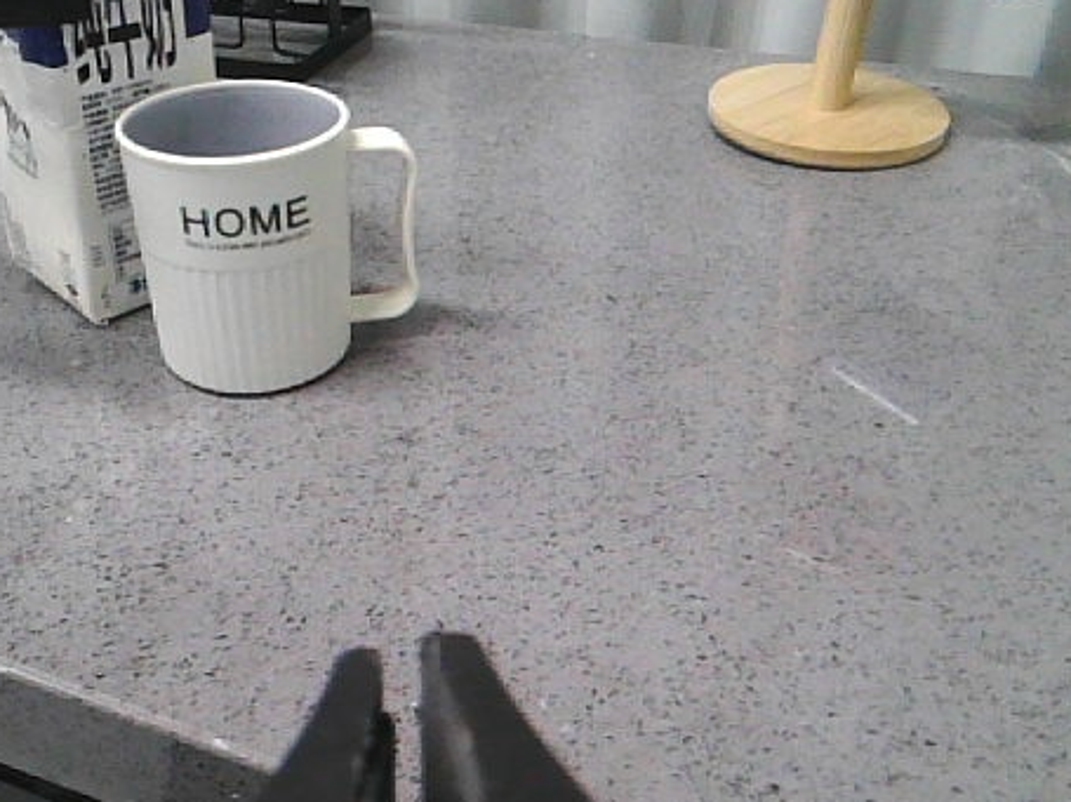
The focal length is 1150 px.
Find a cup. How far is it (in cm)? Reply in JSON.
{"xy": [255, 229], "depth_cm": 36.8}
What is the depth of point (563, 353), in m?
0.438
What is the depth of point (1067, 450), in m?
0.375
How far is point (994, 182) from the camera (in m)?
0.550
